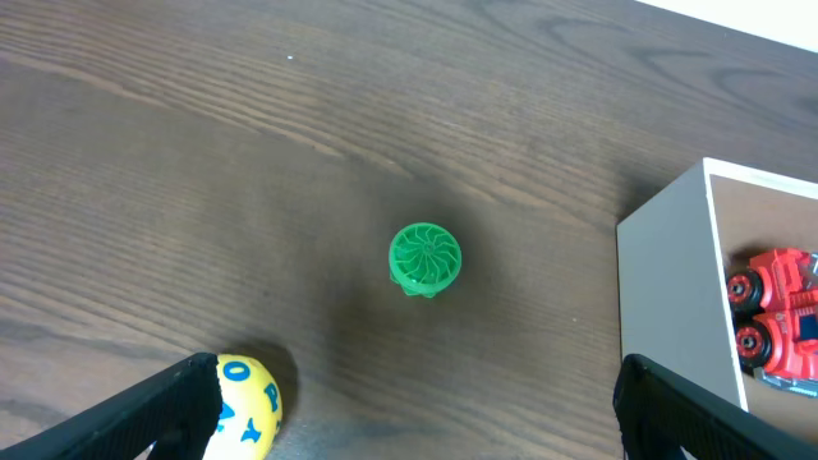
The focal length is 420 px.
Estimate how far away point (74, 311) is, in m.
0.27
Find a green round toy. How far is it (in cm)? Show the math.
Position in the image: (424, 249)
Edges: (397, 233), (448, 284)
Size in pixels = sqrt((448 - 397)^2 + (284 - 233)^2) = 72 px
Physical size: about 5.0 cm
Distance from the camera = focal length * physical size / size in pixels = 420 * 5.0 / 72 = 29.2 cm
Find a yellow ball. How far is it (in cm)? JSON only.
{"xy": [248, 427], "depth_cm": 20.5}
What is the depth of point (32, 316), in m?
0.27
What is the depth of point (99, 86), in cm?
34.9
